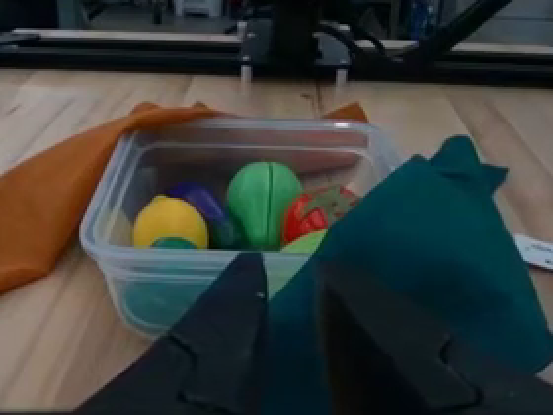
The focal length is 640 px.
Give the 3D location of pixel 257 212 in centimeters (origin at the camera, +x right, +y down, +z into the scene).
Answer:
(-1.2, 0.3, 39.5)

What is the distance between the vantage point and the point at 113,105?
0.65 meters

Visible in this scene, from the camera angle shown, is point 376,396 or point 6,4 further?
point 6,4

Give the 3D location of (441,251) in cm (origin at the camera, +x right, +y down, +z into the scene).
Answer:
(7.2, 1.9, 28.7)

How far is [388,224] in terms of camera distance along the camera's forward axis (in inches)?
11.30

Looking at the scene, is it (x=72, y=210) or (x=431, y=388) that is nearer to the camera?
(x=431, y=388)

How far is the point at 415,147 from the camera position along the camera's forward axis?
0.58 metres

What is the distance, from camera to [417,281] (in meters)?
0.28

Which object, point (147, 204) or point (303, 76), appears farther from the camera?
point (303, 76)

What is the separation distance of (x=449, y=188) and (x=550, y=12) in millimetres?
4617

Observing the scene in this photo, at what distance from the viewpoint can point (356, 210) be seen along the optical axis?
11.30 inches

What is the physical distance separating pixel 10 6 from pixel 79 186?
2.58 m

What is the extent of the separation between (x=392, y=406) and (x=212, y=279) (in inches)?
8.73

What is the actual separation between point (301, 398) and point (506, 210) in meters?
0.29

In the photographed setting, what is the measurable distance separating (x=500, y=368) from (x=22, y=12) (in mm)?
2896

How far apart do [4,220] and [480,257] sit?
28.7 centimetres

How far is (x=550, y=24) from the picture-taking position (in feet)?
14.12

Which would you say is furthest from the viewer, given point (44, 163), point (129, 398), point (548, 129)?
point (548, 129)

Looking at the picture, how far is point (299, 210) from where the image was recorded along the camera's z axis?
1.229ft

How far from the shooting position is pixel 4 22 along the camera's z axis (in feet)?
8.60

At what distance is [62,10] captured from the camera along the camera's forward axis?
7.726 feet

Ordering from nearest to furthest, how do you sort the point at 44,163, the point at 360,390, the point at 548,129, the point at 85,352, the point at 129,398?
the point at 129,398, the point at 360,390, the point at 85,352, the point at 44,163, the point at 548,129

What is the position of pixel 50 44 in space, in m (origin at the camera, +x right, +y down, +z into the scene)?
(-0.288, -0.207, 0.786)
